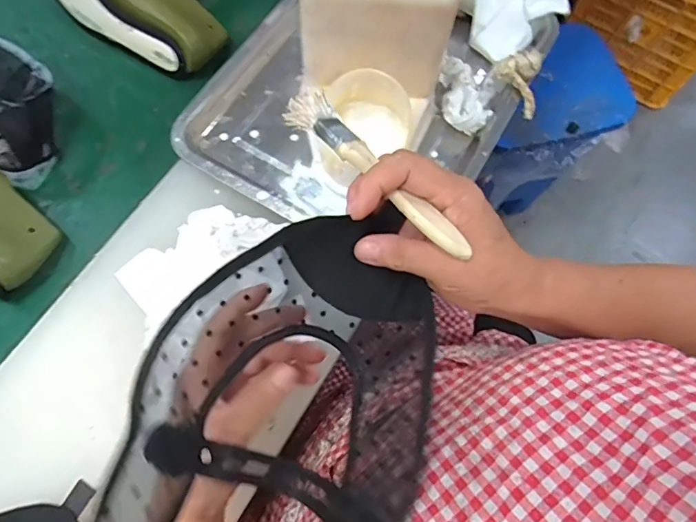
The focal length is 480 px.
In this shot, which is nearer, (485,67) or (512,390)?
(512,390)

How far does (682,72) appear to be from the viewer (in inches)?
56.85

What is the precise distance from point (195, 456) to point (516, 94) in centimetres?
48.1

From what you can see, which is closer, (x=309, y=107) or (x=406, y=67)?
(x=309, y=107)

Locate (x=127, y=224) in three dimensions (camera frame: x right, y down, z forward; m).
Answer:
(-0.217, -0.036, 0.469)

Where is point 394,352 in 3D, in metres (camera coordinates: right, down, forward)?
(0.029, 0.057, 0.295)

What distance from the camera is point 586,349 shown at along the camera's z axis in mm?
291

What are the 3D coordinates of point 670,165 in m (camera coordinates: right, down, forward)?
(1.037, -0.307, 1.530)

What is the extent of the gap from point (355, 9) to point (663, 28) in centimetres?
137.9

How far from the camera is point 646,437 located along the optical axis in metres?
0.218

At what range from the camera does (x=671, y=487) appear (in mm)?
198

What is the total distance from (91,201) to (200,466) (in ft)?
1.285

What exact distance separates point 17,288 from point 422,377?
0.439 m

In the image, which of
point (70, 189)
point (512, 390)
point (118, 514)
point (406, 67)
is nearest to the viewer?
point (118, 514)

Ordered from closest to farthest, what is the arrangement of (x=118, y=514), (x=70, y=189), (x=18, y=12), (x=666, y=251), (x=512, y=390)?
(x=118, y=514)
(x=512, y=390)
(x=70, y=189)
(x=18, y=12)
(x=666, y=251)

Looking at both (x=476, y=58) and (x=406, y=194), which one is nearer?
(x=406, y=194)

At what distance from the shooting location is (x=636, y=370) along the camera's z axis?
0.844 ft

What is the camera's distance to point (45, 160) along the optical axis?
1.790 ft

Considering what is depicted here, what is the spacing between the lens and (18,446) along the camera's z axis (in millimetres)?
394

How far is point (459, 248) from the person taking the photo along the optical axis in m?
0.267

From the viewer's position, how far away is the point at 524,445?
24.3cm

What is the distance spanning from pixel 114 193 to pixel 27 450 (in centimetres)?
27.8

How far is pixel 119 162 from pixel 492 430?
0.501m
